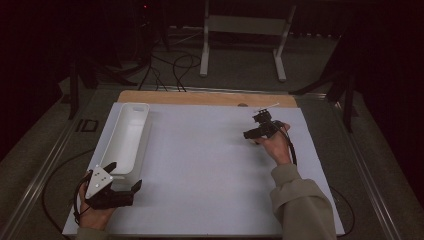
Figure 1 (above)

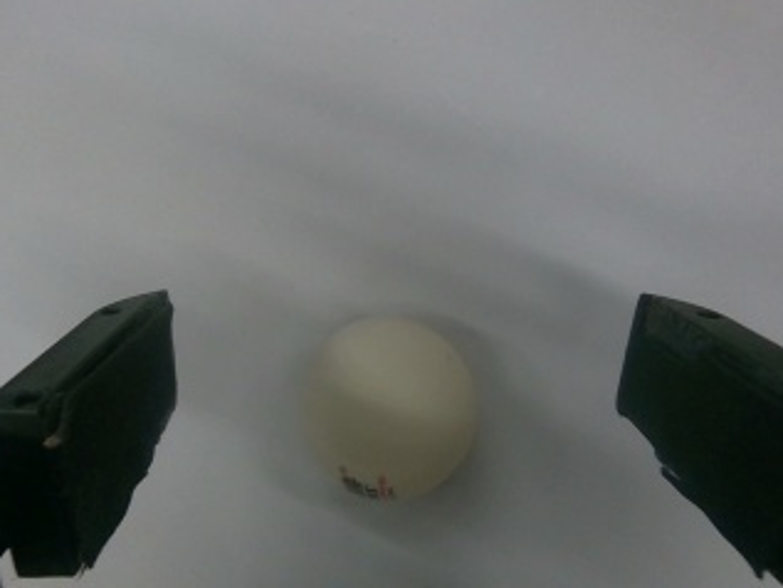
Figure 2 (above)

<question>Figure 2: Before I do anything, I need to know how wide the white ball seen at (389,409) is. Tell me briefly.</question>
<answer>3.7 centimetres, roughly.</answer>
